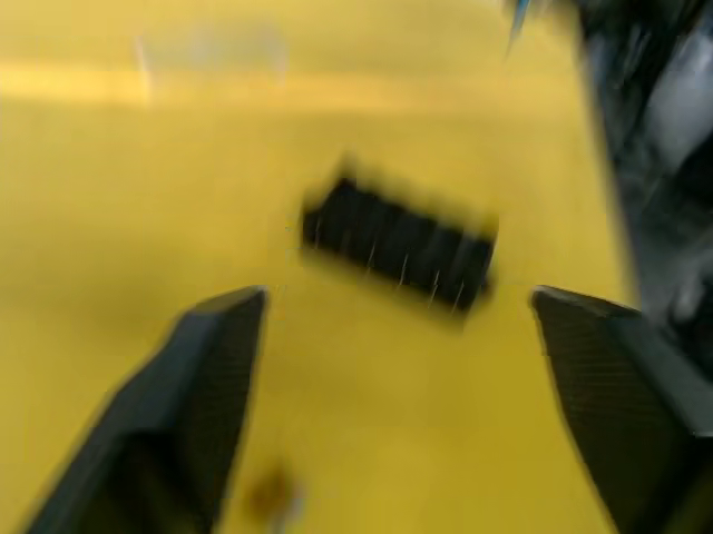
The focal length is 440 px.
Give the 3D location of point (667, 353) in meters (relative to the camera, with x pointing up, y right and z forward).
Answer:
(-0.013, 0.047, 0.064)

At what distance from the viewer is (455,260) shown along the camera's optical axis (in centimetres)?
20.7

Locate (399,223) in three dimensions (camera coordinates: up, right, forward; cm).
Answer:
(2.1, 2.3, 21.7)

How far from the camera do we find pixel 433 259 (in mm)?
206

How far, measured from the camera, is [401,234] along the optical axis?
0.697ft

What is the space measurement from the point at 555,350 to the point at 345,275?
0.140 metres

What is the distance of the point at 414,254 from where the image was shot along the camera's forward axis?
0.206 metres

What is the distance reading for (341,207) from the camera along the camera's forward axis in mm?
218

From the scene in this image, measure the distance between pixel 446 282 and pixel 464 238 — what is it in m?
0.028

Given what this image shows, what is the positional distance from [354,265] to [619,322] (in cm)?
15.1

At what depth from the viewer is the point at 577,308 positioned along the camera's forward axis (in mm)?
83

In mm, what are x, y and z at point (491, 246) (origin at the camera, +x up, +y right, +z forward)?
(9, 69, 218)

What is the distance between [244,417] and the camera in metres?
0.087

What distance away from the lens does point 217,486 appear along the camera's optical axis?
2.83 inches

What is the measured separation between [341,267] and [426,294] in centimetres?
4.5

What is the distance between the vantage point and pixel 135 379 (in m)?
0.063
